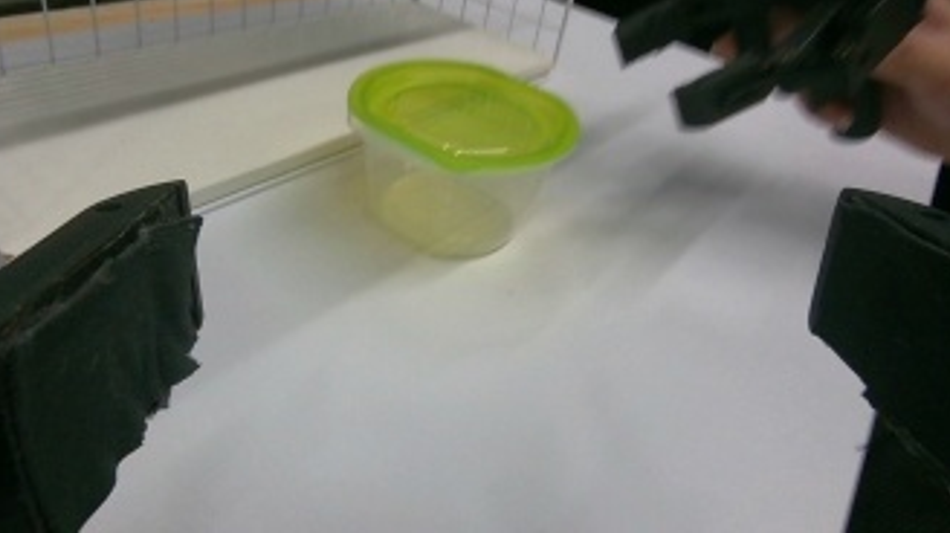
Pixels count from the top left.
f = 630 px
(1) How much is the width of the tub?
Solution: About 3.5 in, judging by the image.
